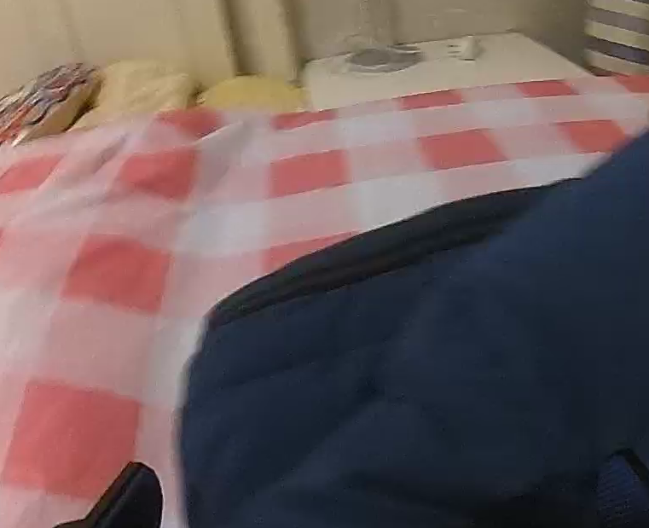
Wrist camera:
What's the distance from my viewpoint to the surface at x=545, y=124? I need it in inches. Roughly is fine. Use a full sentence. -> The camera sees the surface at x=545, y=124 at a depth of 15 inches.
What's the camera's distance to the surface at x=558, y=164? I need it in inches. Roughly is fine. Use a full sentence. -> The surface at x=558, y=164 is at a depth of 13 inches.
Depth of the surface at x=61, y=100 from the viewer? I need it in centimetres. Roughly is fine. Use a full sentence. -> The surface at x=61, y=100 sits 77 centimetres from the camera.
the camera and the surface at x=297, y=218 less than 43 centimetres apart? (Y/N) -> Y
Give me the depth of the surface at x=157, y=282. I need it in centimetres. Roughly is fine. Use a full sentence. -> The surface at x=157, y=282 sits 28 centimetres from the camera.
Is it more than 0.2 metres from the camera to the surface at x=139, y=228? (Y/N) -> Y
